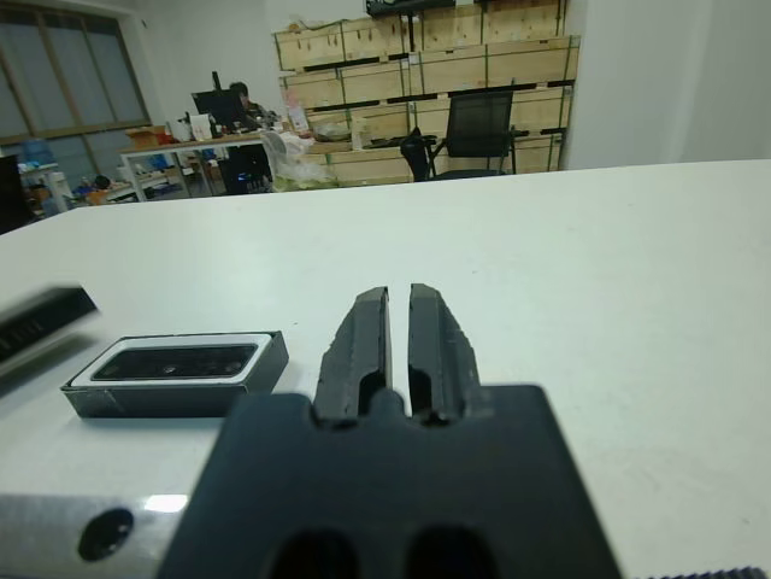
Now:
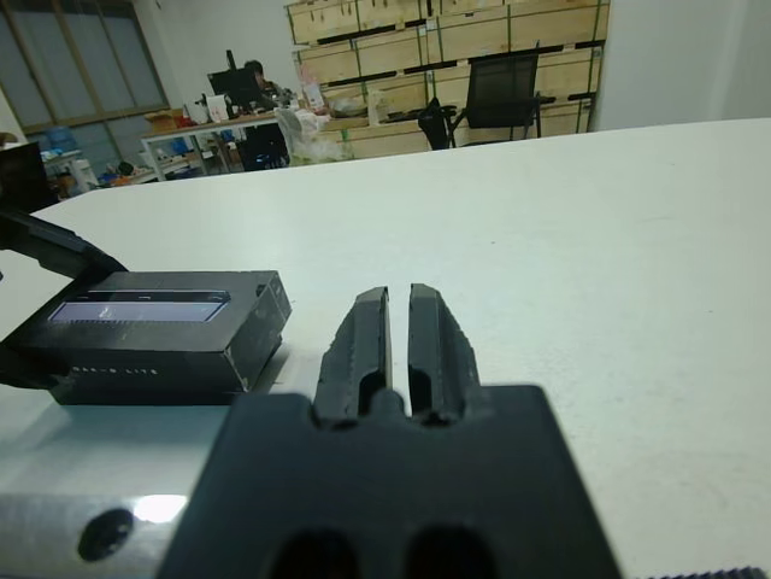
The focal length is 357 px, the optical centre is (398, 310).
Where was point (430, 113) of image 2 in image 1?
[412, 142]
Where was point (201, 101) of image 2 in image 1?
[184, 120]
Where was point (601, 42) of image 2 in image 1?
[571, 82]
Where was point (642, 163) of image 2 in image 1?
[606, 201]
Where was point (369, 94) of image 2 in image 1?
[353, 121]
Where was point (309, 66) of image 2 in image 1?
[294, 92]
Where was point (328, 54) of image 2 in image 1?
[313, 81]
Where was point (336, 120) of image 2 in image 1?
[320, 143]
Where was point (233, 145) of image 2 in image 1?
[214, 163]
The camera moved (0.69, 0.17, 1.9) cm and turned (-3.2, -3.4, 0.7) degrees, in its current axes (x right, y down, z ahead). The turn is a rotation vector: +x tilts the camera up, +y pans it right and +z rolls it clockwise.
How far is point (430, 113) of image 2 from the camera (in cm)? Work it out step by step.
In image 1: (412, 142)
Lens distortion: small
Corrected for the turn = (412, 142) rotated by (3.2, 3.4, -0.7) degrees = (432, 116)
Parallax in y = 116 - 113 = 3 px, too small to triangulate
Depth by eye: about 203.5 cm
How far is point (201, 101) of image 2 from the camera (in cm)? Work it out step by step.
In image 1: (184, 120)
Lens distortion: small
Corrected for the turn = (184, 120) rotated by (3.2, 3.4, -0.7) degrees = (203, 103)
Parallax in x = 203 - 201 = 2 px, too small to triangulate
Depth by eye: about 289.5 cm
